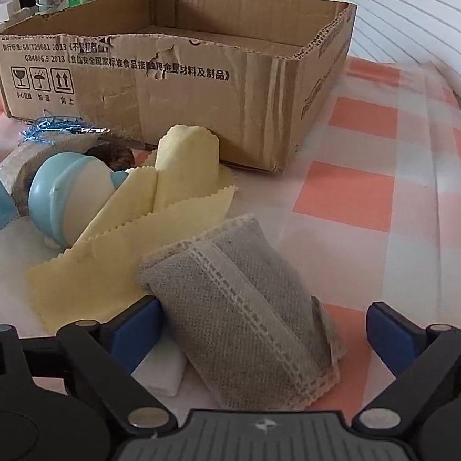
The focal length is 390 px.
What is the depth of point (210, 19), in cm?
41.7
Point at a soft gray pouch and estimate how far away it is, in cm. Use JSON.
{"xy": [262, 343], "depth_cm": 13.4}
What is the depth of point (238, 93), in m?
0.20
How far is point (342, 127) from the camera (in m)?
0.29
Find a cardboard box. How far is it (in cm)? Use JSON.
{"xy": [247, 65], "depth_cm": 19.2}
